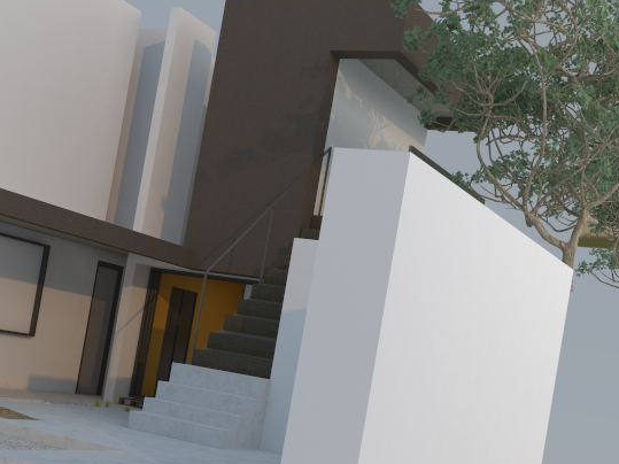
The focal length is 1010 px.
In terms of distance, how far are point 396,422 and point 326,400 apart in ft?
1.79

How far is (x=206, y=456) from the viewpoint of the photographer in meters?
8.84

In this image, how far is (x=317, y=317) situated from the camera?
232 inches

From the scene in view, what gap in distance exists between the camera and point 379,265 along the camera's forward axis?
19.0 ft

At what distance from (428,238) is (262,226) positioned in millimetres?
7348

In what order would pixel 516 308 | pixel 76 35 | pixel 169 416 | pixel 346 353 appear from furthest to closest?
pixel 76 35
pixel 169 416
pixel 516 308
pixel 346 353

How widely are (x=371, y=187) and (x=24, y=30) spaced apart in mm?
8994

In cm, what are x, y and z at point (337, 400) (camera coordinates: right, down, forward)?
(16, 96, 573)

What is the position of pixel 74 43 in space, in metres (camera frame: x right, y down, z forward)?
(-3.26, -2.59, 14.40)

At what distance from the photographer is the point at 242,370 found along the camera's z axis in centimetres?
1090

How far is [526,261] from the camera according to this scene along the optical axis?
810cm

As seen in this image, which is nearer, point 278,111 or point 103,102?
point 278,111

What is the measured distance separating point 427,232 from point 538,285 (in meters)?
2.63

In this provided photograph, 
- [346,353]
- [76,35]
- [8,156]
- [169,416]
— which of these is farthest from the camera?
[76,35]

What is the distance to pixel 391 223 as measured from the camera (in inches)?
228

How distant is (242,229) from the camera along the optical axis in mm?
13557

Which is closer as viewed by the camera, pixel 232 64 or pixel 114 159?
pixel 232 64

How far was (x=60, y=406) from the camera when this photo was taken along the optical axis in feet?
38.1

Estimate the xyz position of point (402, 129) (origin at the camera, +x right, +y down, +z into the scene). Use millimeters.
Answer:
(1423, -1555, 15766)

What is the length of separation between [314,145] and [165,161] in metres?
2.80

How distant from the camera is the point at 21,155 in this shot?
537 inches

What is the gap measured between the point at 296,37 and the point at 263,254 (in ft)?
9.54
